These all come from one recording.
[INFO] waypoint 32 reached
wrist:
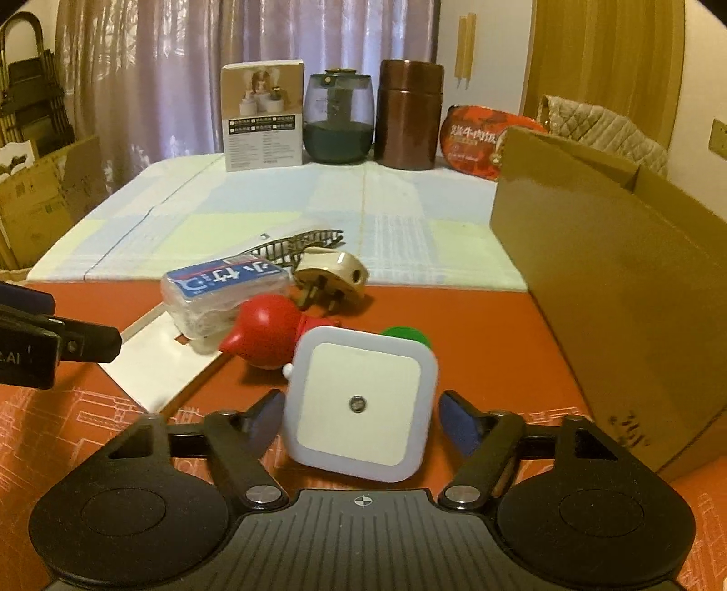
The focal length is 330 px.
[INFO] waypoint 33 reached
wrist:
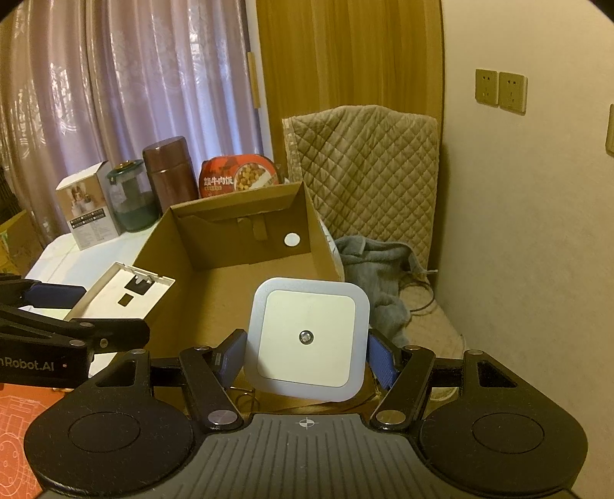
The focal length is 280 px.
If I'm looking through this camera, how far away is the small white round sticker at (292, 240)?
Roughly 0.475 metres.
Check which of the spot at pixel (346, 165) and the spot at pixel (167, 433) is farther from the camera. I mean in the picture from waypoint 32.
The spot at pixel (346, 165).
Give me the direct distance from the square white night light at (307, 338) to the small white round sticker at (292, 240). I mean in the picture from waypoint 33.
Roughly 0.351 metres.
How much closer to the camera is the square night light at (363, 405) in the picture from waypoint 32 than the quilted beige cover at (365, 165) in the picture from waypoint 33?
0.564 metres.
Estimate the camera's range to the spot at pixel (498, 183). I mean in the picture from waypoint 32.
Roughly 0.347 metres.
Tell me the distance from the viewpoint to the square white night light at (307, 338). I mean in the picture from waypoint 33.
Roughly 0.133 metres.
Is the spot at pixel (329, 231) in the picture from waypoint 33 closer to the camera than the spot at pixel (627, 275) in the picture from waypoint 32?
No.
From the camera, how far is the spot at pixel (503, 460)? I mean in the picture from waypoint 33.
Roughly 0.036 metres.
